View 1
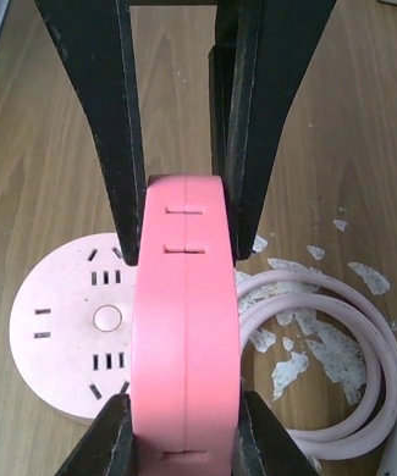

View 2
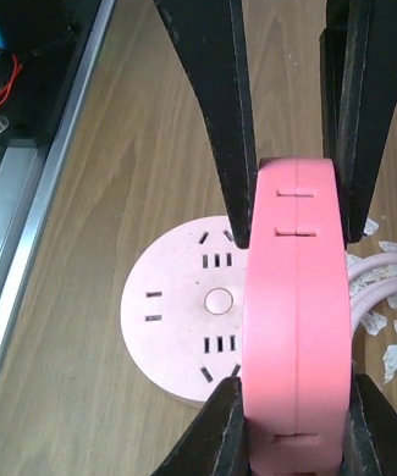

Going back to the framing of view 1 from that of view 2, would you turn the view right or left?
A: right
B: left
A: right
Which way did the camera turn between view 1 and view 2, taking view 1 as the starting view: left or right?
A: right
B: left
B: left
